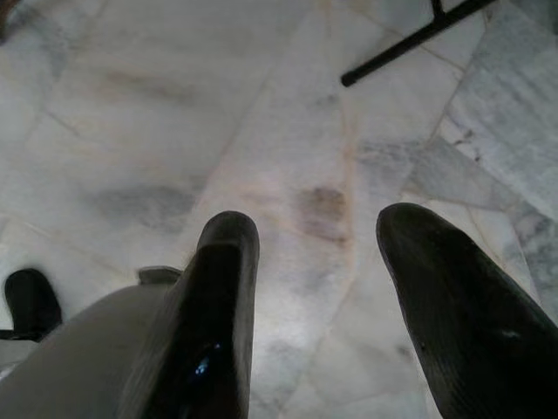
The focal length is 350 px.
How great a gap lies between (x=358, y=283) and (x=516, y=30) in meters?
0.586

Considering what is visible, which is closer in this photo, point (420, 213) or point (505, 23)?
point (420, 213)

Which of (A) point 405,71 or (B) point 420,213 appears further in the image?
(A) point 405,71

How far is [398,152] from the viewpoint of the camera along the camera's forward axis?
0.657m

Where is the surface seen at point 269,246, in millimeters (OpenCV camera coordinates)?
(-16, 74, 635)

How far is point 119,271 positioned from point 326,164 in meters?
0.420

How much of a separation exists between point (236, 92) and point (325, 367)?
0.526 metres

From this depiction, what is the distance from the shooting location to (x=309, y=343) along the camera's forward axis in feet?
2.095

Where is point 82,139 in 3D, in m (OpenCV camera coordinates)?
(-0.350, -0.118, 0.619)

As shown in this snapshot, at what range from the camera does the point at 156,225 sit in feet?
2.052

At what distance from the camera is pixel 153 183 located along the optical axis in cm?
62.5

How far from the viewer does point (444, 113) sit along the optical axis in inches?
26.29

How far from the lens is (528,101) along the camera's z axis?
0.682m

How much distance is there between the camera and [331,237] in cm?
64.4

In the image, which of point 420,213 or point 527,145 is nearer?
point 420,213

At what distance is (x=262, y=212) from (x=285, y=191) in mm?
56

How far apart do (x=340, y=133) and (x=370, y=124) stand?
2.34 inches

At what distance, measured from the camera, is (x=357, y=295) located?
646 mm

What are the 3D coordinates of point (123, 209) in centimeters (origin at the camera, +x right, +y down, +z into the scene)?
(-27.8, 0.6, 62.2)

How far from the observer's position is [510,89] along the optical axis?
680mm

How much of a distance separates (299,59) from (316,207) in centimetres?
27.1
